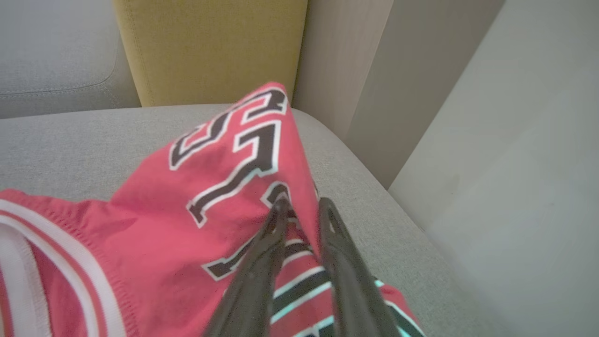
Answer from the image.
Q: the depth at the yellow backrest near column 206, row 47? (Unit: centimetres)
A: 36.5 cm.
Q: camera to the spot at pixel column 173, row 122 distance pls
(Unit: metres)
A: 0.288 m.
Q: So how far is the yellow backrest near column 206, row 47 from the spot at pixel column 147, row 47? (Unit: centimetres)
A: 8.8 cm.
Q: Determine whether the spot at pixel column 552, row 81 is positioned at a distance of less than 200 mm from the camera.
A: No.
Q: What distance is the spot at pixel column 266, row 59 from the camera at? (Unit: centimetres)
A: 42.4 cm.
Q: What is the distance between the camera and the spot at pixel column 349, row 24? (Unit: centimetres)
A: 35.5 cm.
